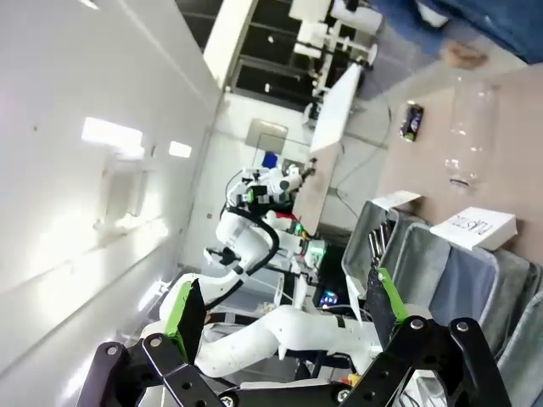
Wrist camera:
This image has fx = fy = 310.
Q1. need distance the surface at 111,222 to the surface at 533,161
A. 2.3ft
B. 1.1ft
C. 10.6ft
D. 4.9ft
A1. C.

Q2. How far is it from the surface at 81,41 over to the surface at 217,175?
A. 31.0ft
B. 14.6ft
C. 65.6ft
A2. B.

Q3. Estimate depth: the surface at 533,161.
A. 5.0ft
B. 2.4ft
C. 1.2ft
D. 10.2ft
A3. C.

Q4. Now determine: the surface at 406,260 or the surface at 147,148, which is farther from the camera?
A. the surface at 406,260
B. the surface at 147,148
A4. B.

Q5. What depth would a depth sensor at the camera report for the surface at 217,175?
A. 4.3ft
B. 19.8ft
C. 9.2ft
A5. B.

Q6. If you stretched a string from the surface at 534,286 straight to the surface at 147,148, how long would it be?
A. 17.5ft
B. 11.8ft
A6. B.

